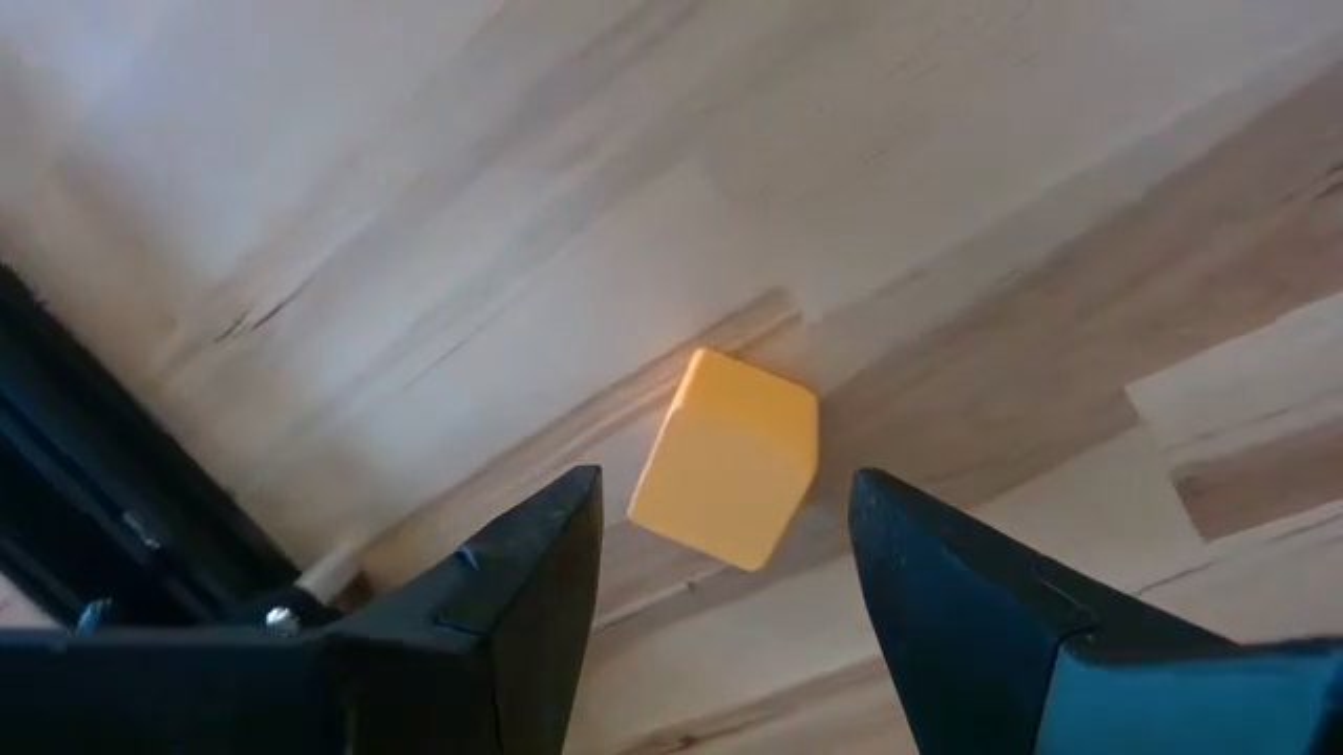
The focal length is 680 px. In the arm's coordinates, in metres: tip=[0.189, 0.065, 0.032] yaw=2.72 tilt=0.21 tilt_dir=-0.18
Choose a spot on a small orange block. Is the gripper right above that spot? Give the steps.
Small orange block: pixel (729, 470)
Where the gripper would land: (748, 458)
Offset right in the picture ≈ -0.004 m
Offset up in the picture ≈ -0.003 m
Picture right, in the arm's axes = (cos(yaw), sin(yaw)) = (cos(2.72), sin(2.72)) = (-0.912, 0.409)
Picture up, in the arm's axes = (-sin(yaw), cos(yaw)) = (-0.409, -0.912)
Move = offset right * picture right + offset up * picture up = -0.004 * (-0.912, 0.409) + (-0.003) * (-0.409, -0.912) = (0.005, 0.001) m
New position = tip + move = (0.189, 0.065) + (0.005, 0.001) = (0.194, 0.066) m
Length of the move = sqrt(0.005^2 + 0.001^2) = 0.005 m
Lined up (within 0.02 m)? 0.005 < 0.02, so yes
